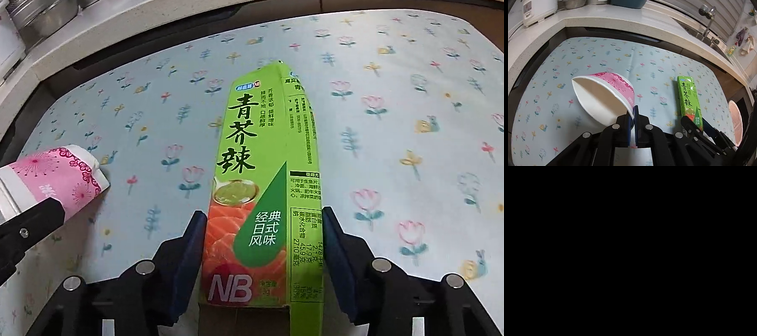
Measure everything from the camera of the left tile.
The green wasabi carton at (x=265, y=172) is approximately five centimetres in width.
